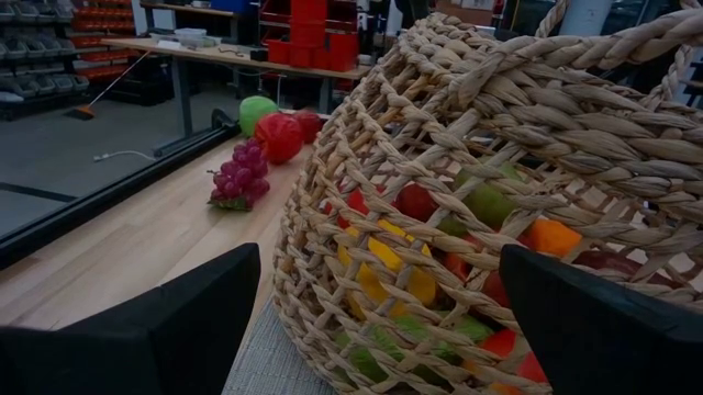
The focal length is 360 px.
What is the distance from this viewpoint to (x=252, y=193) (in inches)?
17.73

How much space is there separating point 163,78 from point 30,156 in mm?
1724

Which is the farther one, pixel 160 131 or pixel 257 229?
pixel 160 131

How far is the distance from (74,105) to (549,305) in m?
4.613

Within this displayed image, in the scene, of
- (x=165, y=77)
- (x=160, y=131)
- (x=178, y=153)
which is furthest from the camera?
(x=165, y=77)

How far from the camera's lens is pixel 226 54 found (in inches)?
84.72

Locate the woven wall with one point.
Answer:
[461,143]

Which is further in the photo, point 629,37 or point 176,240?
point 176,240

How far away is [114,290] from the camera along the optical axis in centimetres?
30.0

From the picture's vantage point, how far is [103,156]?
8.424ft

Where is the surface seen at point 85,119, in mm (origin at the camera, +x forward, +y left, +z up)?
(3267, 2502, 761)

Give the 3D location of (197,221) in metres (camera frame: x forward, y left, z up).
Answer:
(0.409, 0.181, -0.023)

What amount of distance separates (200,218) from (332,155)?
28.1cm

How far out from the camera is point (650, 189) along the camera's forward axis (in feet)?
0.389

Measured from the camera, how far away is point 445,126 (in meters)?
0.154

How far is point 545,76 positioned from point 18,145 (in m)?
3.556

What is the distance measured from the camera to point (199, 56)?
213.7 cm

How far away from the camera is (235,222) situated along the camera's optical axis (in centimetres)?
41.3
